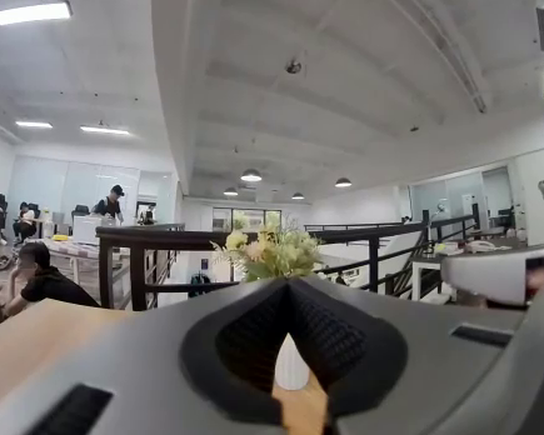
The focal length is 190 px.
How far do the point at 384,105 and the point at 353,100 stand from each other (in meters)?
0.840

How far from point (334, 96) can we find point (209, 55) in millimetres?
2516

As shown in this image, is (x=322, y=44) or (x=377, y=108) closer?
(x=322, y=44)

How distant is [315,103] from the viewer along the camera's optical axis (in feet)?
11.475

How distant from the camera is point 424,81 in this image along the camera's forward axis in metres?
2.468

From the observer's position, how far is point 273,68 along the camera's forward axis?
8.433 feet

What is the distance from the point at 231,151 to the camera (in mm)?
5286

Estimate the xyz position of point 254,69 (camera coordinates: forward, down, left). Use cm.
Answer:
(258.7, -245.9, 31.4)

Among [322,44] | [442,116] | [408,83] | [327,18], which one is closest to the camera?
[327,18]

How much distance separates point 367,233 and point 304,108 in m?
3.476

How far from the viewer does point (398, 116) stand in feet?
12.575

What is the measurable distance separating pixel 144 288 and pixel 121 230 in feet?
0.846

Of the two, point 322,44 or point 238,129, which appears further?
point 238,129

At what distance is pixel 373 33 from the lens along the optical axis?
5.502ft

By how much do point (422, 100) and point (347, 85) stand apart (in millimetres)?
1964

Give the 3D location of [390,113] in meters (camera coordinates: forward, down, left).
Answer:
(3.709, -2.476, -2.916)

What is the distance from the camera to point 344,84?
2.886 meters

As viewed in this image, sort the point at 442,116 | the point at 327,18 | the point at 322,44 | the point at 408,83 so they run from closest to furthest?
the point at 327,18
the point at 322,44
the point at 408,83
the point at 442,116

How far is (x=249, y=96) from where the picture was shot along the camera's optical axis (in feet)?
10.733

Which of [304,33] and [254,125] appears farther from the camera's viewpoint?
[254,125]

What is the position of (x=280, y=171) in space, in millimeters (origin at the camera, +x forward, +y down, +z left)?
(6625, -1629, -315)

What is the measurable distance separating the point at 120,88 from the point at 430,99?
6.825 metres

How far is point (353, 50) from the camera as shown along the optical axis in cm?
205.7
